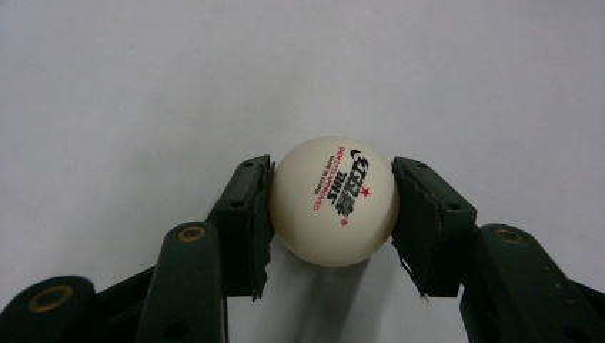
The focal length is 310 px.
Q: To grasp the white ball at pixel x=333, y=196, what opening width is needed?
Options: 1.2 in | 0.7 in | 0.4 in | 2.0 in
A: 1.2 in
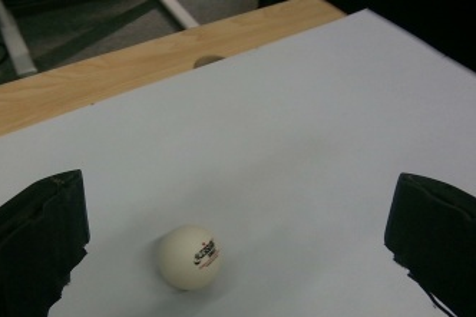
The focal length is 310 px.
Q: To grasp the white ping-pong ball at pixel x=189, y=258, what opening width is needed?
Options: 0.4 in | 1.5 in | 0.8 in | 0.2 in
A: 1.5 in
